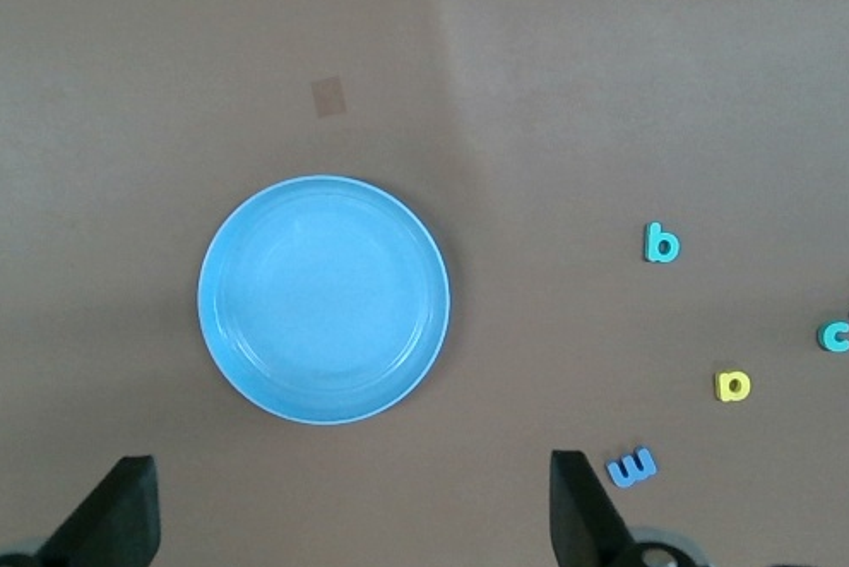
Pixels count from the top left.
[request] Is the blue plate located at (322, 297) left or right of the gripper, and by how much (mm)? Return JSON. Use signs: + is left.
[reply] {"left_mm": 52}
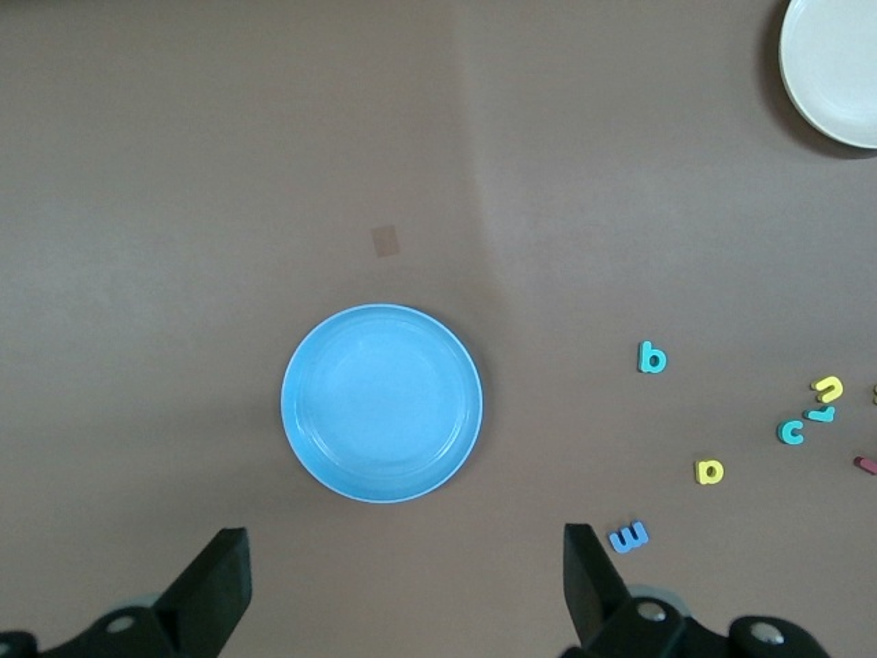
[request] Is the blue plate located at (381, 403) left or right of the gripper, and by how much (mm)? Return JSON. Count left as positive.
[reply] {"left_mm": 52}
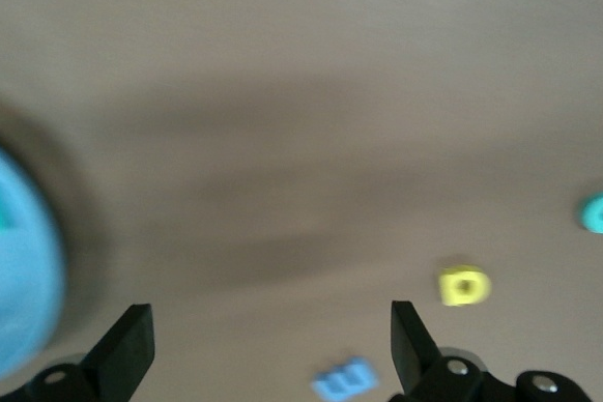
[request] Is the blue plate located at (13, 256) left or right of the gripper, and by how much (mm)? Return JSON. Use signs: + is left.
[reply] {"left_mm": 166}
